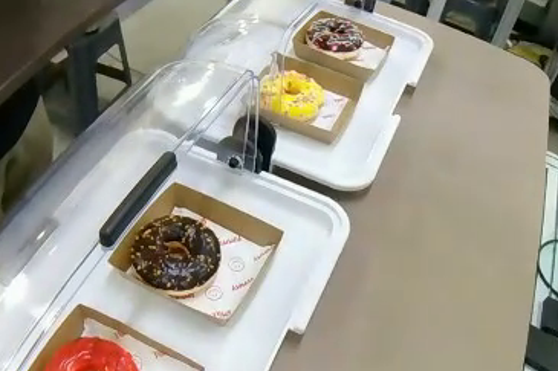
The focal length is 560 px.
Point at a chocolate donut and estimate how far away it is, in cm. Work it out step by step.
Location: (175, 252)
Endpoints: (138, 235), (215, 273)
Size in pixels = sqrt((215 - 138)^2 + (273 - 235)^2) = 86 px
Physical size ≈ 9.1 cm
Depth = focal length * physical size / size in pixels = 560 * 9.1 / 86 = 59.3 cm
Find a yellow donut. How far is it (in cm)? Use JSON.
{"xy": [291, 93], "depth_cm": 75.5}
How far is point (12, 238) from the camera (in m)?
0.368
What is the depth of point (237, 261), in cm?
58.9
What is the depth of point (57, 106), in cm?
179.7
